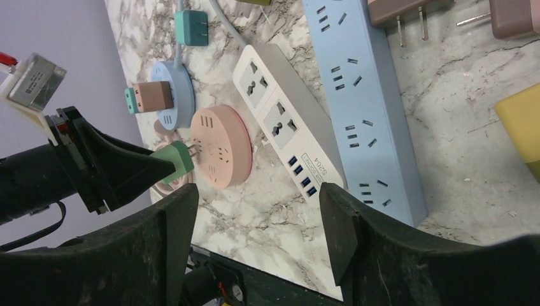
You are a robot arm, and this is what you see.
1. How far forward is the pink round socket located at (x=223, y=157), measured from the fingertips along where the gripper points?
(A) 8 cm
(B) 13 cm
B
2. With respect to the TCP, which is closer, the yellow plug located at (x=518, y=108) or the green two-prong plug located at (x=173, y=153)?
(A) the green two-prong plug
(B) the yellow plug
B
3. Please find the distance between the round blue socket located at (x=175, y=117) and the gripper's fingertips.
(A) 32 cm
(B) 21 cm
A
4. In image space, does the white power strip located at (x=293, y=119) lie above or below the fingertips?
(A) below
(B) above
B
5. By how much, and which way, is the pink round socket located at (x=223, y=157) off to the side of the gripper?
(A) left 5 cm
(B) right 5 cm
A
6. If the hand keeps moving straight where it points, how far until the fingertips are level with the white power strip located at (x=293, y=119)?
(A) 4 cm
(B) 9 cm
B
